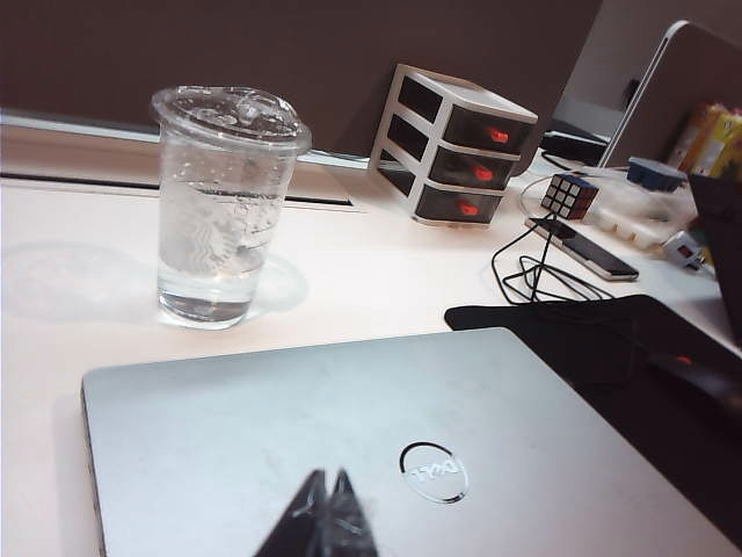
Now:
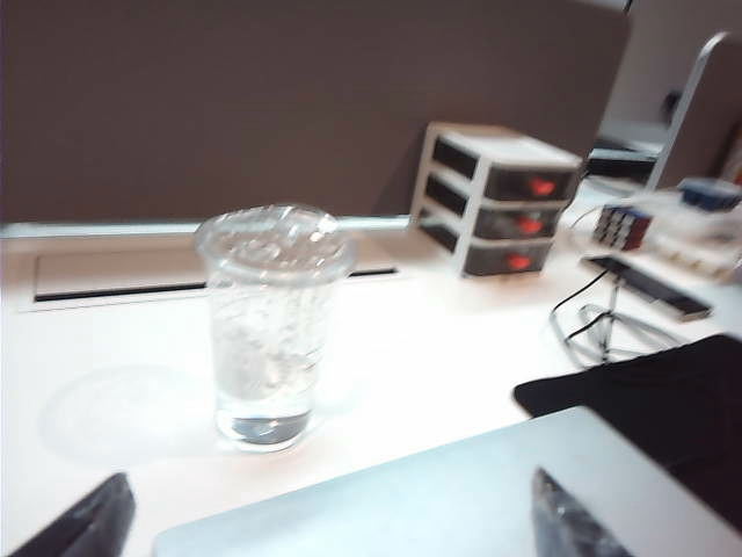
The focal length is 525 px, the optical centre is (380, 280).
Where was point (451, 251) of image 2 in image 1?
[406, 194]
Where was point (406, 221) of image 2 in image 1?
[366, 163]
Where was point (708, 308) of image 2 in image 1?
[635, 273]
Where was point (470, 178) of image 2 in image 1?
[431, 121]
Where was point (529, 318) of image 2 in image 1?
[470, 262]
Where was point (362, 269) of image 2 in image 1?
[318, 197]
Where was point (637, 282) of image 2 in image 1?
[574, 245]
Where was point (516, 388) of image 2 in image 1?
[448, 310]
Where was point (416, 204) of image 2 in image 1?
[378, 147]
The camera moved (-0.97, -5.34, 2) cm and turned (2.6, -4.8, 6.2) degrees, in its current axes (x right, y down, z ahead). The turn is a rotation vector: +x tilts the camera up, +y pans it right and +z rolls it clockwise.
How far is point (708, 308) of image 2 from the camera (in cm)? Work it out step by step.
In image 1: (635, 273)
Lens distortion: small
Corrected for the turn = (635, 273) rotated by (-2.6, 4.8, -6.2) degrees = (690, 266)
Disparity in y = 266 - 308 = -42 px
Pixels from centre = 266 - 280 = -14 px
Depth = (focal length × move down - pixels from centre × move ahead) / disparity = (525 × (-5.34) - (-14) × 2) / (-42) = (-2803.5 - (-28)) / (-42) = -2775.5 / (-42) = 66.1 cm
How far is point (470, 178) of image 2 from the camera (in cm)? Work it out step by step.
In image 1: (431, 121)
Lens distortion: small
Corrected for the turn = (431, 121) rotated by (-2.6, 4.8, -6.2) degrees = (459, 138)
Disparity in y = 138 - 178 = -40 px
Pixels from centre = 138 - 280 = -142 px
Depth = (focal length × move down - pixels from centre × move ahead) / disparity = (525 × (-5.34) - (-142) × 2) / (-40) = (-2803.5 - (-284)) / (-40) = -2519.5 / (-40) = 63.0 cm
